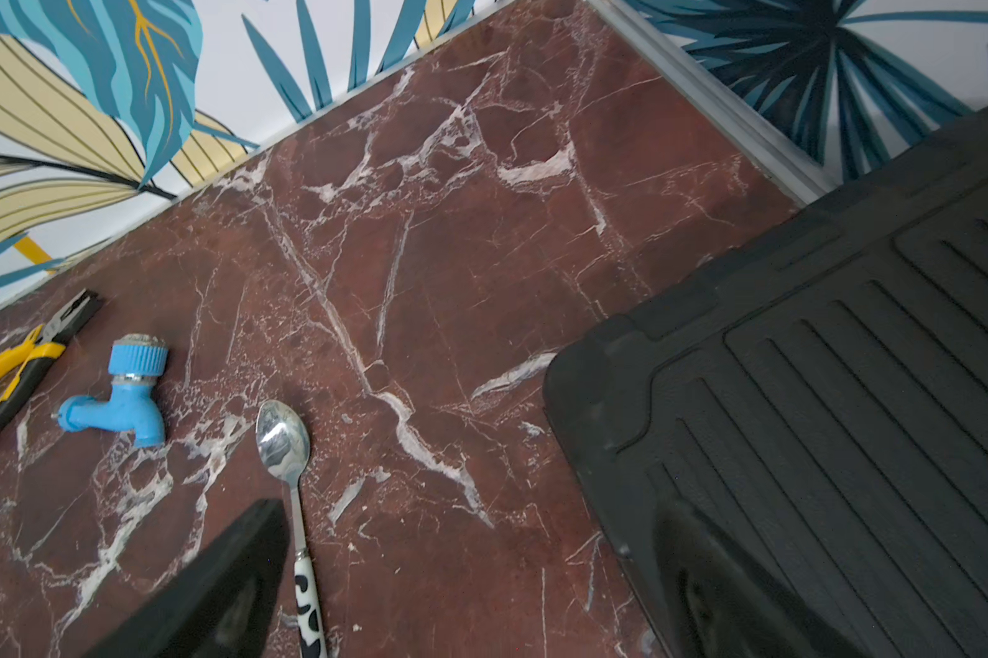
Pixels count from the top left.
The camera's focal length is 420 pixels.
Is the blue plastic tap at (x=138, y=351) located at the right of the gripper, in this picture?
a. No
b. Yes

a

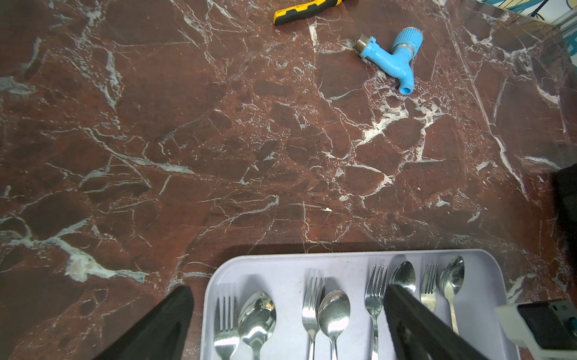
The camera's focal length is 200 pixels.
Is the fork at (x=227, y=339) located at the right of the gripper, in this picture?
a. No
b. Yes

a

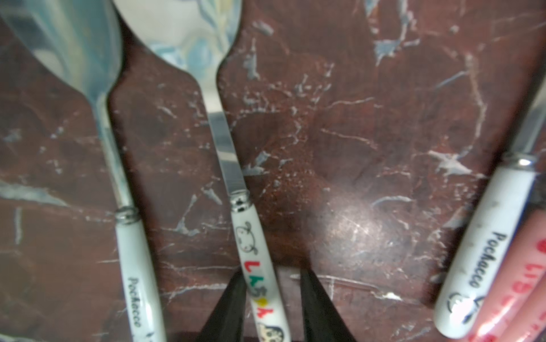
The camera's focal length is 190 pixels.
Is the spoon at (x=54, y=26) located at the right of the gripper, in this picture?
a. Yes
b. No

b

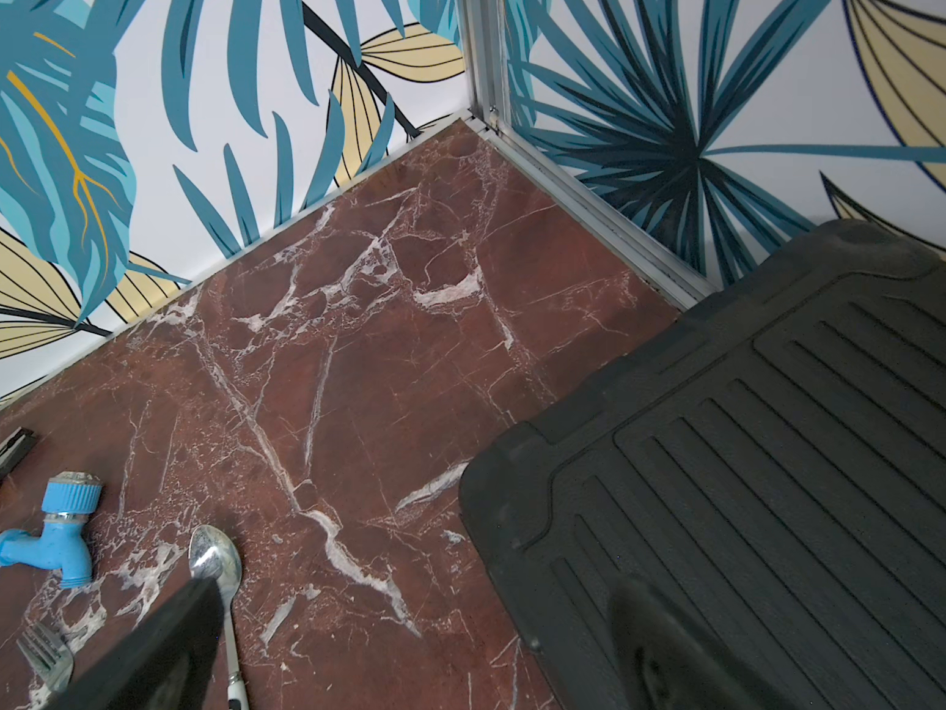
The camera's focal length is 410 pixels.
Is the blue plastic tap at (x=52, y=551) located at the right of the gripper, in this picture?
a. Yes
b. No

b

